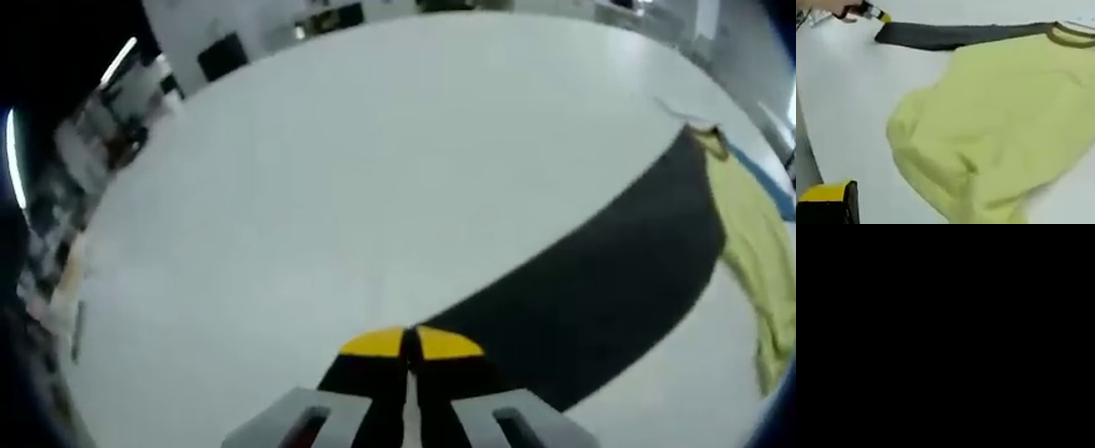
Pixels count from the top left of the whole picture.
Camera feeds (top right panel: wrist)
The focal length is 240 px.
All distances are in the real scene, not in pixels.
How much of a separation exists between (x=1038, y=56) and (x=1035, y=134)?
7.55 inches

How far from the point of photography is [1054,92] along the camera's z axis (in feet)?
1.027

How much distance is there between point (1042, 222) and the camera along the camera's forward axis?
0.202 m

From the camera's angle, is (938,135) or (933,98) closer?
(938,135)

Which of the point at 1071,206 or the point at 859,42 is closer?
the point at 1071,206

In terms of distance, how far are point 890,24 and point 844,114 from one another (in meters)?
0.398

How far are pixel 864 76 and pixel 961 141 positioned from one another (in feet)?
1.042

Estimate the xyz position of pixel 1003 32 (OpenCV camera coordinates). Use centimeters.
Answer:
(12.4, -17.3, 49.3)

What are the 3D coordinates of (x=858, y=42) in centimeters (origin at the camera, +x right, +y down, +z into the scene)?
(-28.3, -20.5, 70.3)

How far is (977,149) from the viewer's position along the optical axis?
279 mm

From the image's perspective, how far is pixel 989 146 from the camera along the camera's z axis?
0.916ft

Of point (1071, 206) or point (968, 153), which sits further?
point (968, 153)

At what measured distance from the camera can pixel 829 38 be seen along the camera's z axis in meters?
0.854

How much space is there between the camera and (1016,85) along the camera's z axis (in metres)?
0.351

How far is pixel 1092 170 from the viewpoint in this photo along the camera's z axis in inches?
8.68

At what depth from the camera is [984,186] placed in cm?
20.8

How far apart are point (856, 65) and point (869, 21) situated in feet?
1.198
